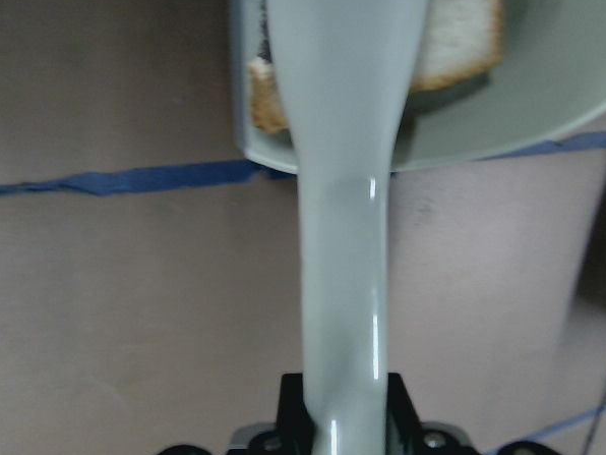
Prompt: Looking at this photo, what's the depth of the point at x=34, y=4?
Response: 15.4 cm.

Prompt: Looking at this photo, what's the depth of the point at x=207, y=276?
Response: 21.4 cm.

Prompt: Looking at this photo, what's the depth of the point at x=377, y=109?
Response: 13.8 cm.

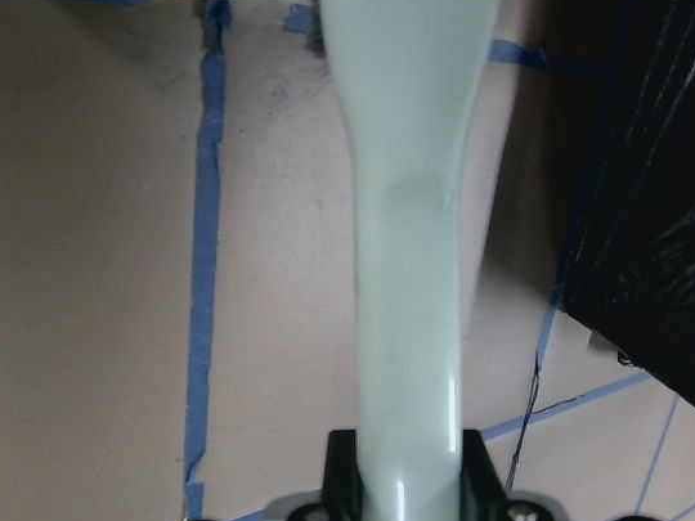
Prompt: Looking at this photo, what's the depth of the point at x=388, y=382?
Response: 14.1 cm.

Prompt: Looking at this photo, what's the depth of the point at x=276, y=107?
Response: 23.7 cm.

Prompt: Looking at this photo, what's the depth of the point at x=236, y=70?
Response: 22.3 cm.

